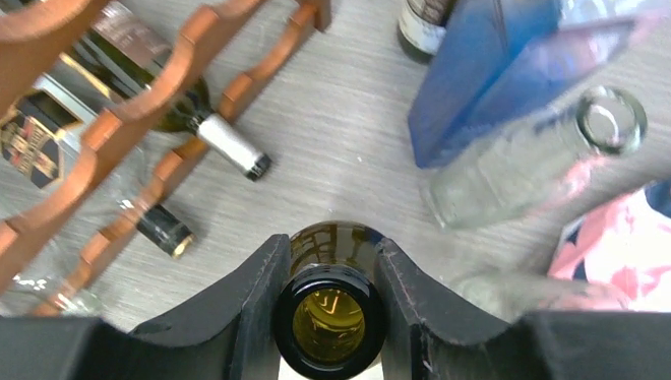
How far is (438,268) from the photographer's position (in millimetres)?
416

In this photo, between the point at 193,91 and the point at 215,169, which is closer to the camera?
the point at 193,91

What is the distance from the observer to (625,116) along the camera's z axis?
0.570 feet

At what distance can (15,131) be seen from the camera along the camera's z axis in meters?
0.36

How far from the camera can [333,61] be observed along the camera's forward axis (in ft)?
1.47

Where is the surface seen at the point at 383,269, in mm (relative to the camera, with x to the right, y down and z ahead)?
(13, 21, 115)

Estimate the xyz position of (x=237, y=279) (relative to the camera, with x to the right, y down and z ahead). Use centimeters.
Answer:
(-2.3, 2.1, 10.2)

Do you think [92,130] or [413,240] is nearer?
[92,130]

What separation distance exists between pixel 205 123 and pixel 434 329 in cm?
36.0

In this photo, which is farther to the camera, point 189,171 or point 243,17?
point 189,171

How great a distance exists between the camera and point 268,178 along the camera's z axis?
0.43 m

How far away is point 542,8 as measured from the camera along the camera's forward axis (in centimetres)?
17.0

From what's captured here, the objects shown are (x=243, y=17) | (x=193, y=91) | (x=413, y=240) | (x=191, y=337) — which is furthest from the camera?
(x=413, y=240)

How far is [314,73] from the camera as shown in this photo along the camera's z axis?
0.45 meters

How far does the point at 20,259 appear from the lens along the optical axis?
0.29 m

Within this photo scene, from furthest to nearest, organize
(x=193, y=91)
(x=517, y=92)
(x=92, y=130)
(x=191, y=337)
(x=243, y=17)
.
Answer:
(x=193, y=91), (x=243, y=17), (x=92, y=130), (x=517, y=92), (x=191, y=337)

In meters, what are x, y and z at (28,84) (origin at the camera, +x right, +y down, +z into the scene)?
(-0.146, -0.050, 0.209)

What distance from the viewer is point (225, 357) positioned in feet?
0.23

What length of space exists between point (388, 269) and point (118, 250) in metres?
0.37

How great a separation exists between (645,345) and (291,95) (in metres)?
0.43

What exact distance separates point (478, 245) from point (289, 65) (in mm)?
259

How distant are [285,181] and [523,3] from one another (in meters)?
0.29

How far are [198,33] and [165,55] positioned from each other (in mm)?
104
